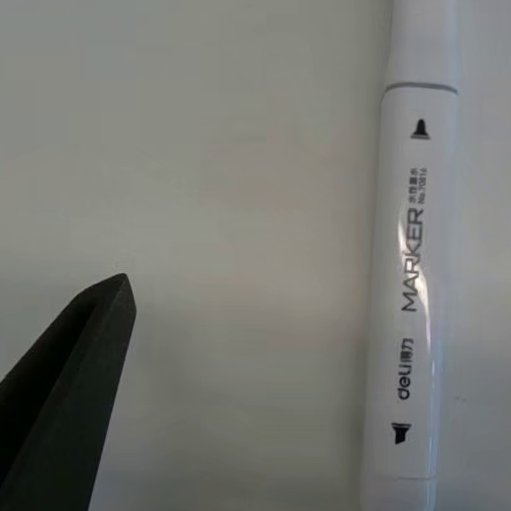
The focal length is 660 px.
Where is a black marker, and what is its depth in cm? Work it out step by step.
Location: (418, 152)
Edges: (369, 297), (440, 301)
Apparent size = √((440 − 369)² + (301 − 297)²) = 71 px
Actual size ≈ 1.5 cm
Distance from the camera = focal length × actual size / apparent size = 660 × 1.5 / 71 = 13.9 cm
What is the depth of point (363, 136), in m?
0.16
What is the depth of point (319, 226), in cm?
15.4
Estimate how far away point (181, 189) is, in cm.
15.3
